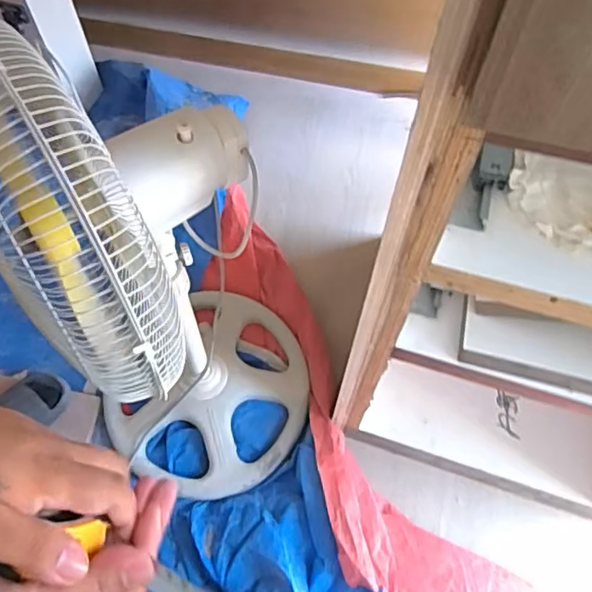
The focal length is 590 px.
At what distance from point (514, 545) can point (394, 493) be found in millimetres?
211

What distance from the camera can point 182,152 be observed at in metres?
0.608

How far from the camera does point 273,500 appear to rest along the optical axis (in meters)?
1.112

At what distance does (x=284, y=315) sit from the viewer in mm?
1292

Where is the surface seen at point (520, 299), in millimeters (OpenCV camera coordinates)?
(209, 0, 584)

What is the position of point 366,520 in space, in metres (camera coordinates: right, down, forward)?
(0.117, 0.389, 1.117)

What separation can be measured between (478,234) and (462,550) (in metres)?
0.744

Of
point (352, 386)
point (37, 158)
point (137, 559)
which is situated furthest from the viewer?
point (352, 386)

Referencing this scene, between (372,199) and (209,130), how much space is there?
0.878 m

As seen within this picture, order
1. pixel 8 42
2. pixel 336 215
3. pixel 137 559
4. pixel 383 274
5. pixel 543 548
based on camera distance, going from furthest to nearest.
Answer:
1. pixel 336 215
2. pixel 543 548
3. pixel 383 274
4. pixel 8 42
5. pixel 137 559

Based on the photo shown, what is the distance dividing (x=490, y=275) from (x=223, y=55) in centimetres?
128.5

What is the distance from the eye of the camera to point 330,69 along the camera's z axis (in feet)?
5.146

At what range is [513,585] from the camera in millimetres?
1105

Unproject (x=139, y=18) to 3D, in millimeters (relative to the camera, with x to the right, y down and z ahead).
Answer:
(-448, -794, 1551)

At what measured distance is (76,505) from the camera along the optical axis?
335 mm

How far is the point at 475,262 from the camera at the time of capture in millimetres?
578

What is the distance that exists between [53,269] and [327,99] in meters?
1.209

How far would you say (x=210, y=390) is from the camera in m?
1.139

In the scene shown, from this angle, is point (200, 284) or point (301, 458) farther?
point (200, 284)

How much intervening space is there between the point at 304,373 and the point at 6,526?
0.937 metres

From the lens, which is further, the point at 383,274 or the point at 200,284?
the point at 200,284

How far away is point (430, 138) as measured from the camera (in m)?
0.428
